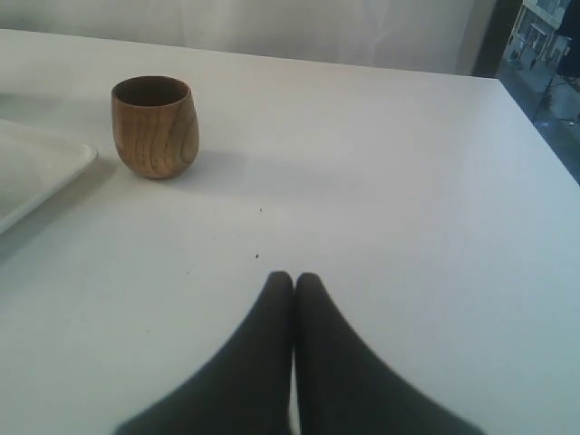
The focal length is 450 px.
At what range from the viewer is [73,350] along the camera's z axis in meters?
0.278

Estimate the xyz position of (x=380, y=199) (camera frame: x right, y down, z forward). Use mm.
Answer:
(88, 2, 433)

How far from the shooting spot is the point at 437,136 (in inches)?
21.81

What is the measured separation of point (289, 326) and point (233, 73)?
0.628m

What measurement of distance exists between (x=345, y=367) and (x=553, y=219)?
16.81 inches

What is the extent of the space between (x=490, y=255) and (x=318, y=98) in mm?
335

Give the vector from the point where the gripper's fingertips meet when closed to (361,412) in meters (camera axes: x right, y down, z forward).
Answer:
(0.008, -0.005, -0.060)

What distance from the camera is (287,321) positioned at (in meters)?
0.092

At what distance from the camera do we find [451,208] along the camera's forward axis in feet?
1.406

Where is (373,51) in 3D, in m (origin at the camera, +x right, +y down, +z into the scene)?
(0.144, -0.249, 0.763)

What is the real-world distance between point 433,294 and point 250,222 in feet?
0.526

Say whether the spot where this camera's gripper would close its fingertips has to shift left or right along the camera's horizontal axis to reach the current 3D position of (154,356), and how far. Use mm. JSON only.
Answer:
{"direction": "left", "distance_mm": 85}

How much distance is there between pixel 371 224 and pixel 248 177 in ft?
0.432

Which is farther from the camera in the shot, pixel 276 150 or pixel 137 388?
pixel 276 150

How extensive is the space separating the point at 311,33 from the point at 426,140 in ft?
1.047

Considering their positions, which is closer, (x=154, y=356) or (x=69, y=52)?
(x=154, y=356)

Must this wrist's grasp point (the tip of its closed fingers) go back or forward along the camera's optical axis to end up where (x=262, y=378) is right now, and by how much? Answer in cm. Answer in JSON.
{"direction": "back", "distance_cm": 5.1}

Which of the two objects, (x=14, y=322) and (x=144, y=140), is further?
(x=144, y=140)

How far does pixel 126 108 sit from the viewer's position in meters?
0.371

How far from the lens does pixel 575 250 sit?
391 mm

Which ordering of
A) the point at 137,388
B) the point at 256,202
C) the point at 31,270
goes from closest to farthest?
the point at 137,388 < the point at 31,270 < the point at 256,202

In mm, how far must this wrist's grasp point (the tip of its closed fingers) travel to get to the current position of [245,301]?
204

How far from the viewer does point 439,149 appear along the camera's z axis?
526mm

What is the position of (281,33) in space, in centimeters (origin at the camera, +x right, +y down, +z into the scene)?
(-1.3, -27.5, 75.0)

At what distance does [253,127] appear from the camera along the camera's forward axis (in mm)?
539

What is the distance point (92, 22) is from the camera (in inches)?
29.62

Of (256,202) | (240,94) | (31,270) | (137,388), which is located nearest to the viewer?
(137,388)
